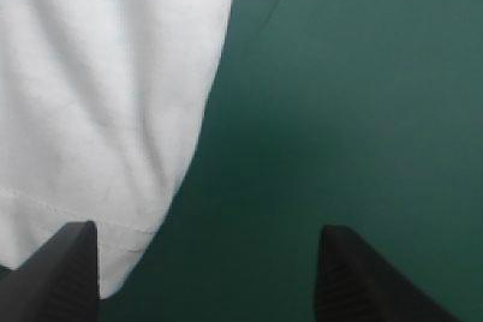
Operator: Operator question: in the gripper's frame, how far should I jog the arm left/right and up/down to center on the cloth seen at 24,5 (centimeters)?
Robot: 5.2cm left, 4.1cm up
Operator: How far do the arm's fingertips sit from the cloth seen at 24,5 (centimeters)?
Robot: 9.5cm
